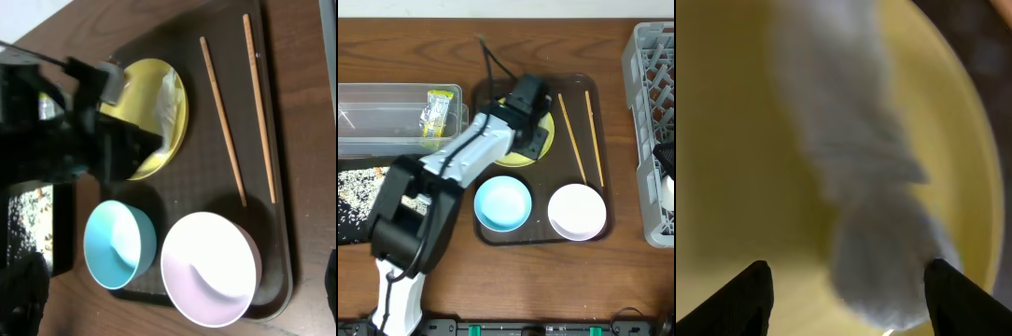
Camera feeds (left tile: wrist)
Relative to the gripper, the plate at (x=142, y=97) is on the left.
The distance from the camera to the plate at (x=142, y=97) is 473mm.
